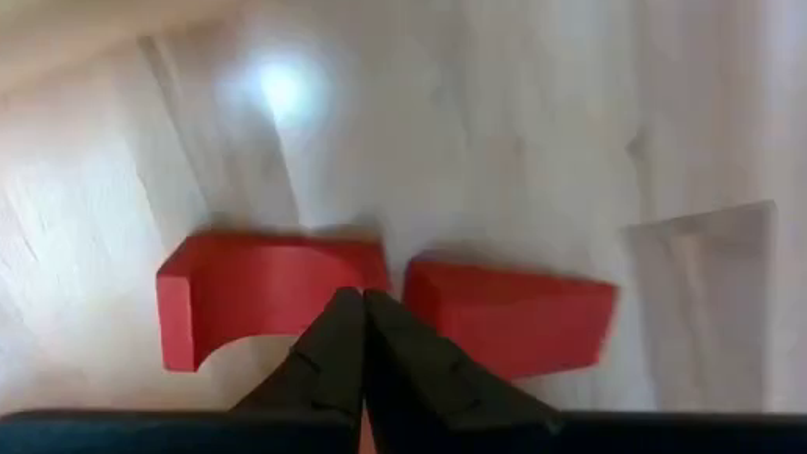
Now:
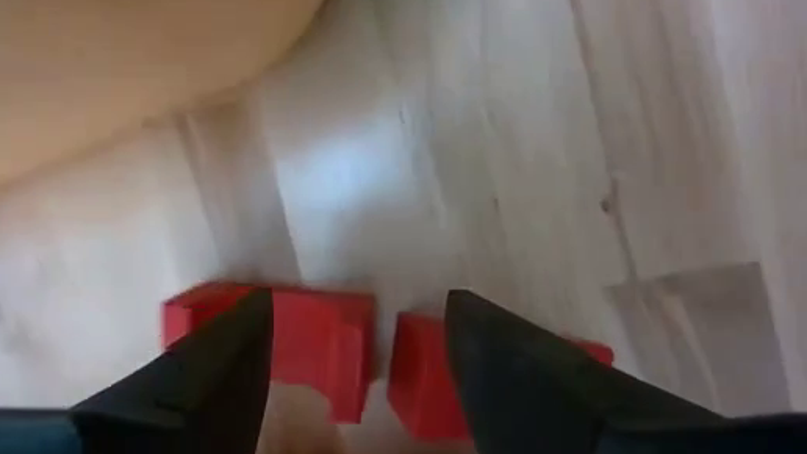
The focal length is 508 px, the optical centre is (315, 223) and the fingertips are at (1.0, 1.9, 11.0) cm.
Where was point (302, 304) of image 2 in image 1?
[306, 258]
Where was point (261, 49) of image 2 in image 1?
out of view
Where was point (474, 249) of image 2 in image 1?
[492, 189]
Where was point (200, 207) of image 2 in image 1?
[179, 146]
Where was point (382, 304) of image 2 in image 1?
[391, 247]
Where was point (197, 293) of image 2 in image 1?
[187, 252]
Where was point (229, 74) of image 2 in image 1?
out of view
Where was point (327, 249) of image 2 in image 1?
[331, 192]
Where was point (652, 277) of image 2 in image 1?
[668, 218]
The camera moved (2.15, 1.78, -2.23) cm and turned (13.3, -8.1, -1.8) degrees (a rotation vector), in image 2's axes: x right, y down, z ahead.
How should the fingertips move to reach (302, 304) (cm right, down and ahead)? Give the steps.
Match in image 1: (306, 258)
Lens distortion: small
Corrected for the turn = (306, 258) rotated by (-13.3, 8.1, 1.8) degrees = (377, 382)
Shift in y = 382 - 304 = 78 px
Pixels from centre = 382 - 223 = 159 px
Depth = (focal length * move down - pixels from centre * move ahead) / shift = (508 * 1.78 - 159 * (-2.23)) / 78 = (904.24 - (-354.57)) / 78 = 1258.81 / 78 = 16.1 cm
Right of the camera = (x - centre x) * depth / focal length = (302 - 315) * 16.1 / 508 = -0.4 cm
Down from the camera = (y - centre y) * depth / focal length = (304 - 223) * 16.1 / 508 = 2.6 cm
Offset = (right, down, depth) - fingertips = (-0.4, 2.6, 16.1) - (1.0, 1.9, 11.0) = (-1.4, 0.7, 5.1) cm
Would closing now pinch that exact spot? no
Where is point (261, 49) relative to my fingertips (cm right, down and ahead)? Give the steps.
Match in image 1: out of view, so can't triangulate
Depth by eye ≈ 15.1 cm
Right of the camera = (x - centre x) * depth / focal length = (261 - 315) * 15.1 / 508 = -1.6 cm
Down from the camera = (y - centre y) * depth / focal length = (49 - 223) * 15.1 / 508 = -5.2 cm
Offset = (right, down, depth) - fingertips = (-1.6, -5.2, 15.1) - (1.0, 1.9, 11.0) = (-2.6, -7.1, 4.1) cm
Would closing now pinch that exact spot? no
